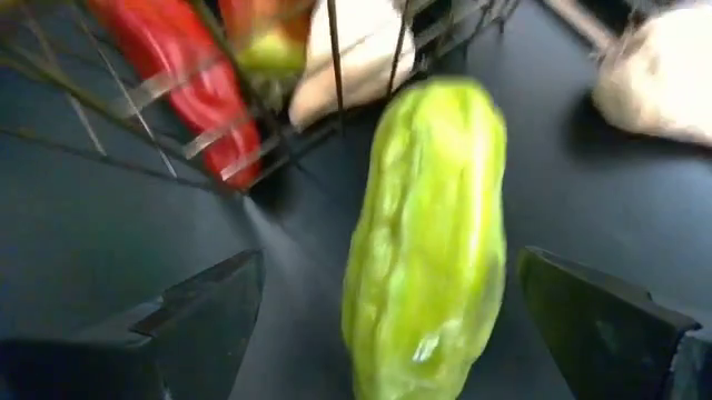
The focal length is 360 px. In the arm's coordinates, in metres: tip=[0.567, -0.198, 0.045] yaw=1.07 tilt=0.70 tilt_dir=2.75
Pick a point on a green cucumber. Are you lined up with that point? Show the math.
Green cucumber: at (428, 238)
Going straight down, the gripper lands at: (397, 262)
Offset right in the picture ≈ 0.010 m
Offset up in the picture ≈ 0.005 m
Picture right, in the arm's axes = (cos(yaw), sin(yaw)) = (cos(1.07), sin(1.07)) = (0.480, 0.877)
Picture up, in the arm's axes = (-sin(yaw), cos(yaw)) = (-0.877, 0.480)
Move = offset right × picture right + offset up × picture up = 0.010 × (0.480, 0.877) + 0.005 × (-0.877, 0.480) = (0.000, 0.011) m
Goal = tip + move = (0.567, -0.198) + (0.000, 0.011) = (0.567, -0.187) m
Length of the move = √(0.000² + 0.011²) = 0.011 m
Lined up (within 0.02 m)? 0.011 < 0.02, so yes
